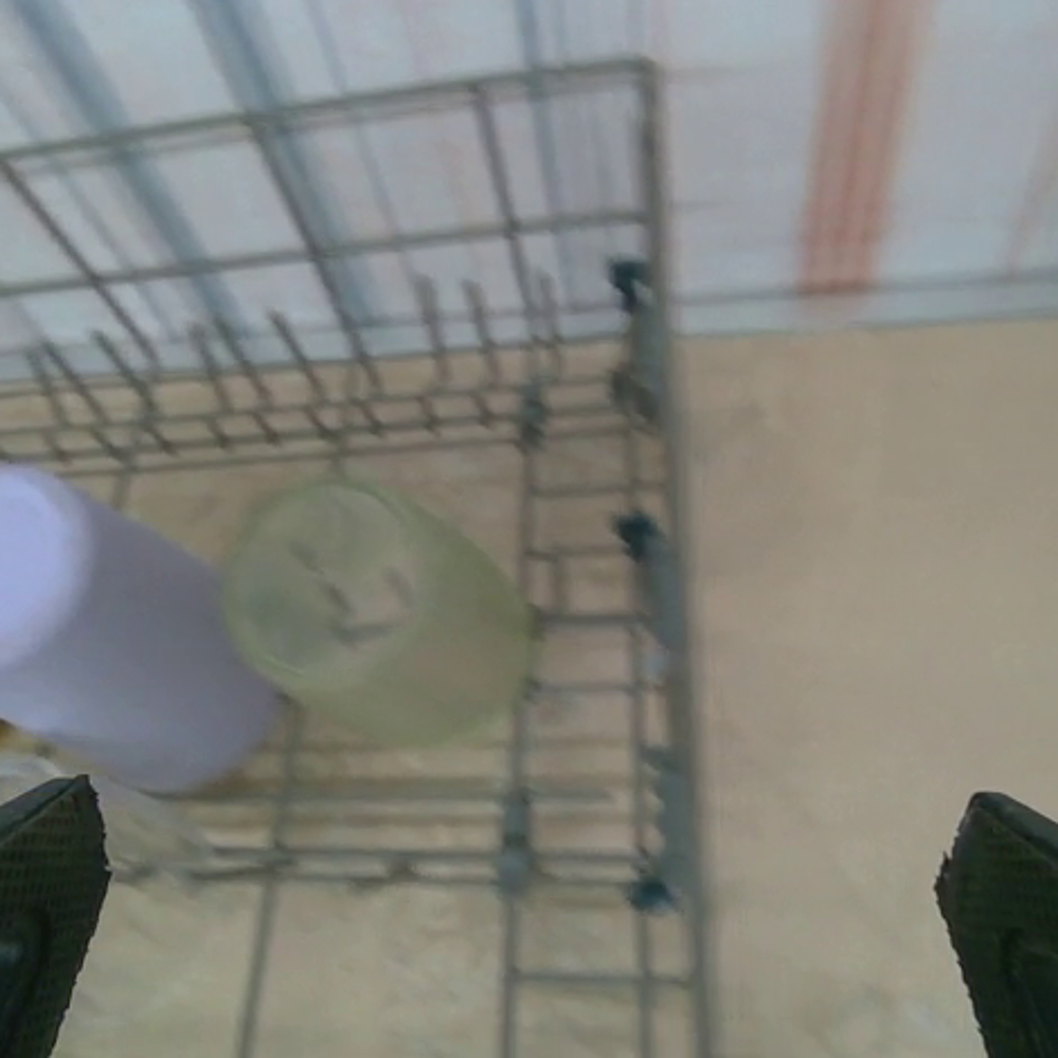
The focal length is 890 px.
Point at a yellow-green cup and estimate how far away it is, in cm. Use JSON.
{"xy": [377, 613], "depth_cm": 22.8}
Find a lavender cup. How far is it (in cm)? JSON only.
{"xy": [61, 631], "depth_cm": 22.7}
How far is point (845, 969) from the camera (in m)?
0.301
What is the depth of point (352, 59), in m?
0.385
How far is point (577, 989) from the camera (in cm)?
31.3
